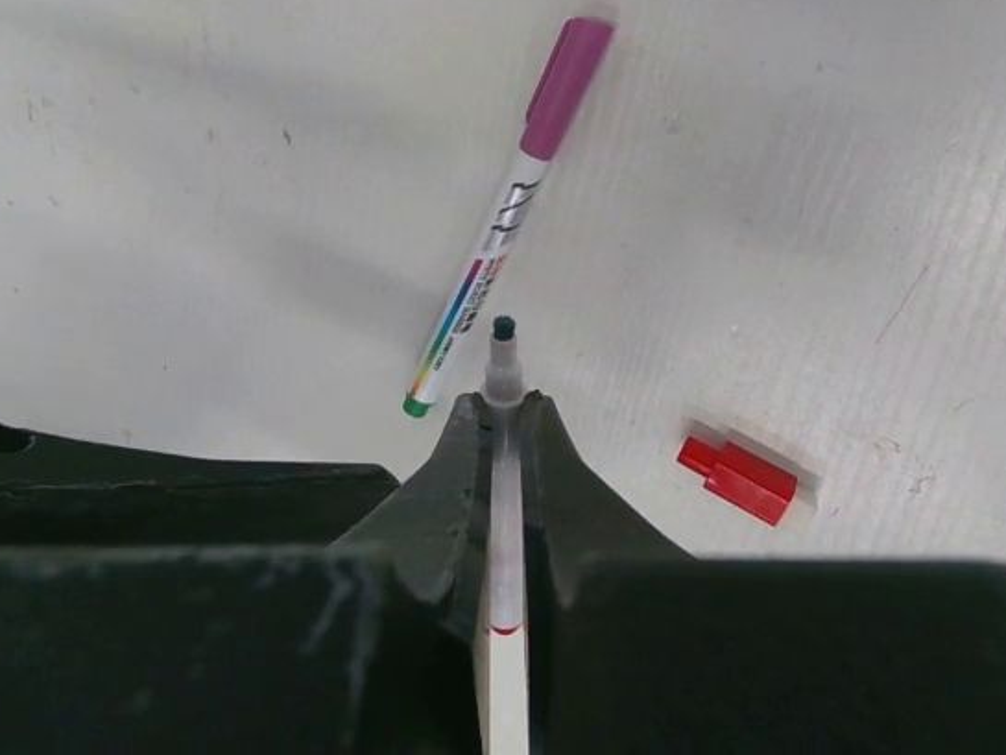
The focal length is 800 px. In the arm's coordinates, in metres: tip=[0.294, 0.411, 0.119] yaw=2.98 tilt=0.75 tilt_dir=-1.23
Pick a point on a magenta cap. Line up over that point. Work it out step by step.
Magenta cap: pixel (584, 34)
Going straight down, the gripper lands at: (650, 308)
Offset right in the picture ≈ -0.018 m
Offset up in the picture ≈ 0.077 m
Picture right, in the arm's axes = (cos(yaw), sin(yaw)) = (cos(2.98), sin(2.98)) = (-0.987, 0.161)
Picture up, in the arm's axes = (-sin(yaw), cos(yaw)) = (-0.161, -0.987)
Move = offset right × picture right + offset up × picture up = -0.018 × (-0.987, 0.161) + 0.077 × (-0.161, -0.987) = (0.005, -0.079) m
Goal = tip + move = (0.294, 0.411) + (0.005, -0.079) = (0.299, 0.332) m
Distance to move = √(0.005² + (-0.079)²) = 0.079 m
Lined up already (within 0.02 m)? 0.079 ≥ 0.02, so no
